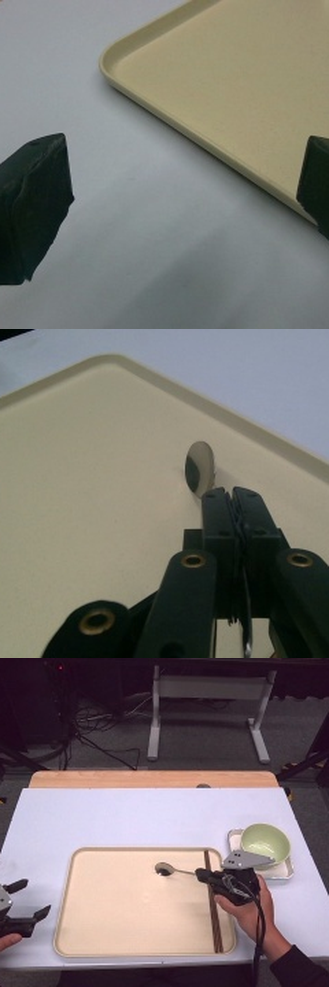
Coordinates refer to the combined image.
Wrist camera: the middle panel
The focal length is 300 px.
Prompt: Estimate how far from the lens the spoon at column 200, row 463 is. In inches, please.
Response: 7.5 in.

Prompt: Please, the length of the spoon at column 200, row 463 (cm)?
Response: 3.7 cm.

